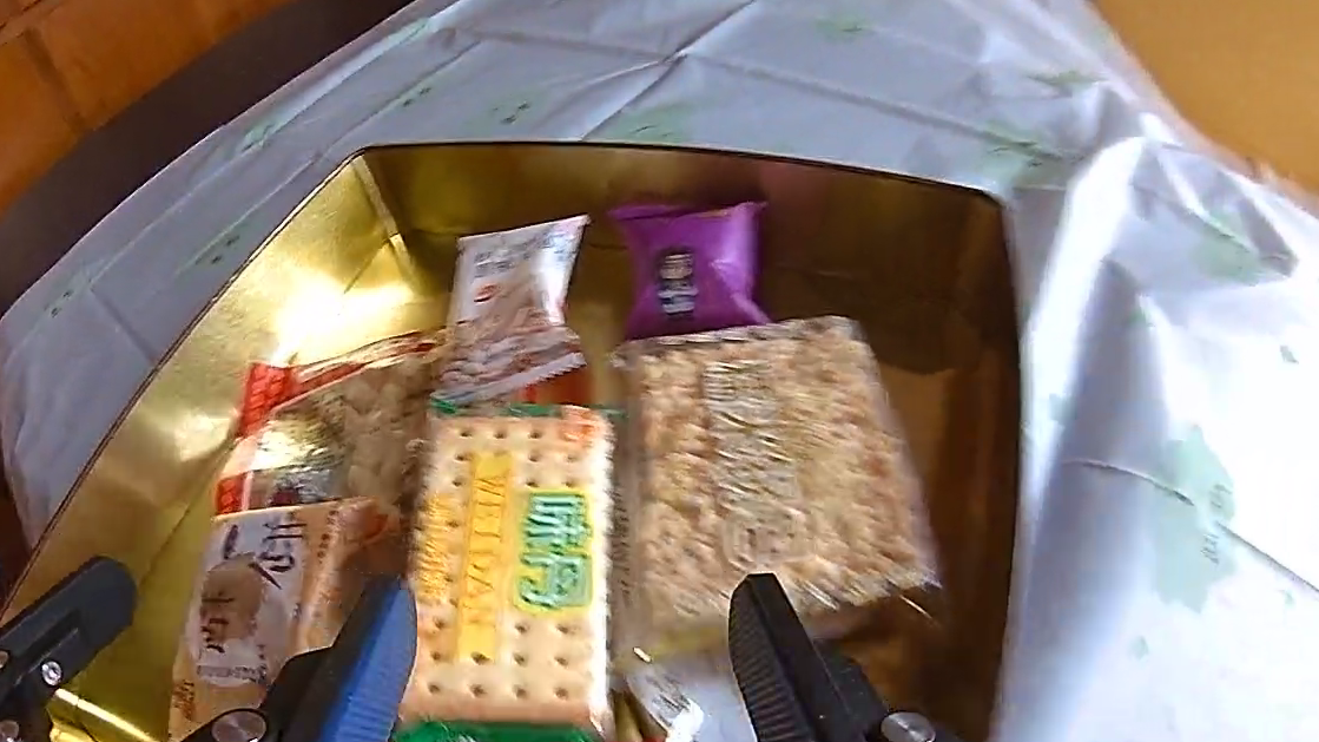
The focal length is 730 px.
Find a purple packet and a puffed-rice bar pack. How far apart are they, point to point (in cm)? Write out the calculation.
Purple packet: at (686, 267), depth ≈ 24.4 cm
Puffed-rice bar pack: at (765, 468), depth ≈ 18.2 cm
Offset in the image plane ≈ 6.4 cm
Depth offset = 24.4 - 18.2 = 6.2 cm
Total distance = sqrt(offset in the image plane^2 + depth offset^2) = sqrt(6.4^2 + 6.2^2) = 8.9 cm
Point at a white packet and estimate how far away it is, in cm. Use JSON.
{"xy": [518, 277], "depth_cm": 24.7}
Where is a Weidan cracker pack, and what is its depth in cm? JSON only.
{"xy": [518, 568], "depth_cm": 17.0}
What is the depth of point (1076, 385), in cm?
21.6
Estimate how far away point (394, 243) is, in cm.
34.0
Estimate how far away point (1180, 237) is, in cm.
23.6
